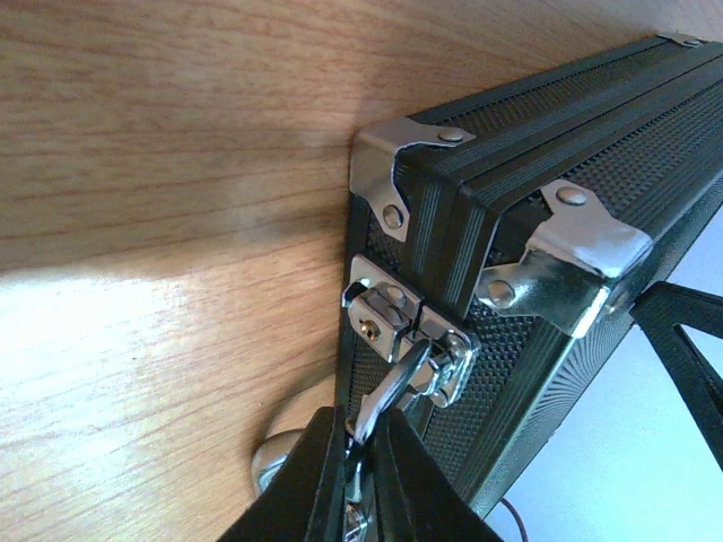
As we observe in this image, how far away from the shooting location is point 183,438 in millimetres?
119

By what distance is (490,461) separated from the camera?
116mm

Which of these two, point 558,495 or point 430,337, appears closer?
point 430,337

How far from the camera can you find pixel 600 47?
168mm

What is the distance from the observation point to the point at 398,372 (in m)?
0.094

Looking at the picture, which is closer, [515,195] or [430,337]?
[515,195]

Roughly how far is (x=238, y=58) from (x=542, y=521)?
849 millimetres

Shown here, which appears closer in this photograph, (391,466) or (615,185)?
(391,466)

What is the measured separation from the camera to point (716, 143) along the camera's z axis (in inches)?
4.53

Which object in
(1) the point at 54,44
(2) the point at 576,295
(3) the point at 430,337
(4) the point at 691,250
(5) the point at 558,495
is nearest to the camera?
(1) the point at 54,44

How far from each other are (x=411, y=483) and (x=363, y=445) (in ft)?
0.080

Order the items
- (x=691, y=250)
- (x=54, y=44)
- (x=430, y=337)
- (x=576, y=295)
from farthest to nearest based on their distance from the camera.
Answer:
(x=691, y=250) → (x=430, y=337) → (x=576, y=295) → (x=54, y=44)

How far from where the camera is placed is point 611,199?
89mm

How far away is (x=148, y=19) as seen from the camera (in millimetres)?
61

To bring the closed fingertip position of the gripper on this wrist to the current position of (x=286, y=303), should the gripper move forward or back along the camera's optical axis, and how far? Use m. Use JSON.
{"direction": "forward", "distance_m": 0.024}

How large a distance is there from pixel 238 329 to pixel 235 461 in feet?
0.196

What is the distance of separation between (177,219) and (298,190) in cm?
2.9

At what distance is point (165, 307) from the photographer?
0.091m

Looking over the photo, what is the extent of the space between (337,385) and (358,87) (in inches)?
4.32

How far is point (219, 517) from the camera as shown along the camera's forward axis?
0.158 meters

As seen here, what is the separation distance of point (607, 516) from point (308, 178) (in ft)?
2.493

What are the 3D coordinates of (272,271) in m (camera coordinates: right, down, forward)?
(-0.021, 0.000, 0.108)

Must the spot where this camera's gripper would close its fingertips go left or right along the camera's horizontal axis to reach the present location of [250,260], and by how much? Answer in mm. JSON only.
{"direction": "left", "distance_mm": 25}

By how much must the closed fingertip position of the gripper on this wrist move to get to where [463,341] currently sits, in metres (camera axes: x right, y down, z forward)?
(0.023, -0.019, 0.004)

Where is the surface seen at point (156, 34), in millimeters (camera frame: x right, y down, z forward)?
(-29, -34, 62)

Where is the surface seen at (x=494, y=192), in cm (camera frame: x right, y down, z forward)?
(2.7, -1.6, 8.6)

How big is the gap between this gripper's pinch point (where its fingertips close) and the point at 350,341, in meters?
0.051
